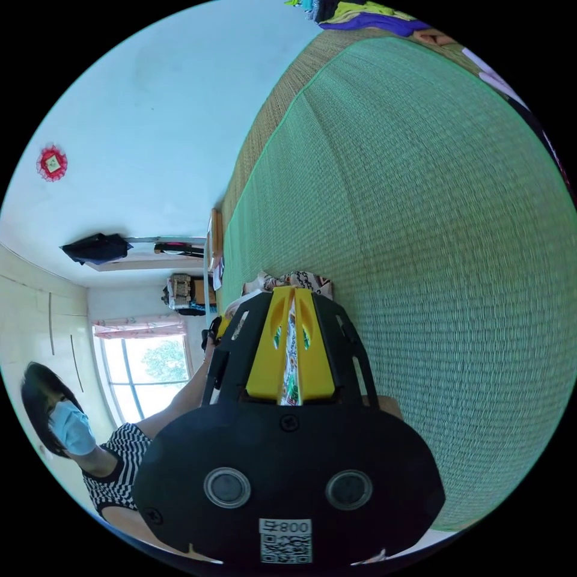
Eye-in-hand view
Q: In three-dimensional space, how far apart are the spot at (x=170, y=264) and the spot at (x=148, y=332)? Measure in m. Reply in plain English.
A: distance from the spot at (x=170, y=264) to the spot at (x=148, y=332) is roughly 1.963 m
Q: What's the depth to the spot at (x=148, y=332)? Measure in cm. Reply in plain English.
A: In this image, the depth of the spot at (x=148, y=332) is roughly 305.0 cm.
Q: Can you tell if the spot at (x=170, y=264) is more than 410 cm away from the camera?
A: no
